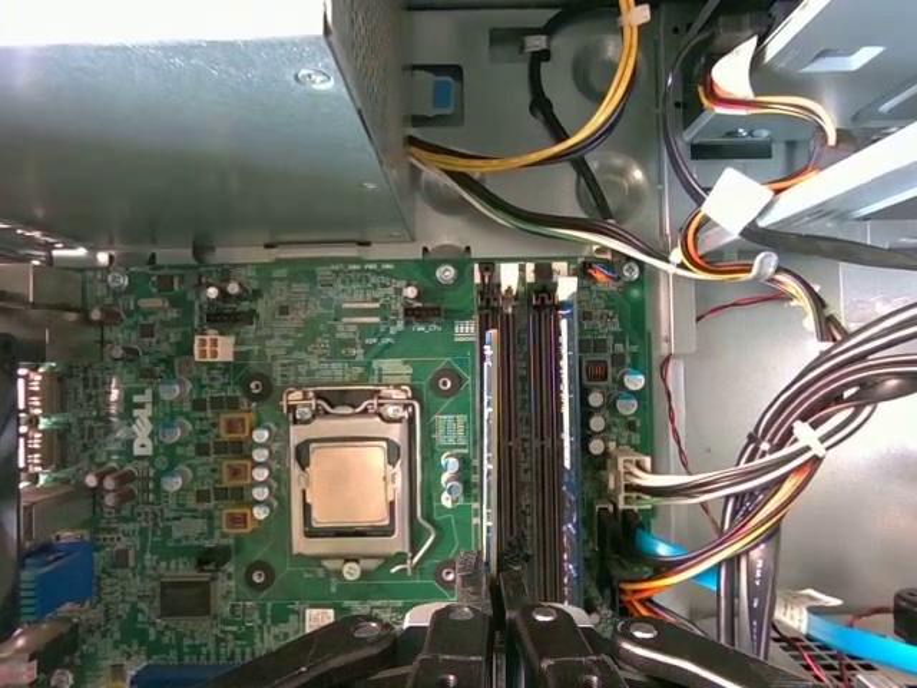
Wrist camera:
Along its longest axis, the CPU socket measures 2.7 inches.
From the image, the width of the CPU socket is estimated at 1.9 inches.
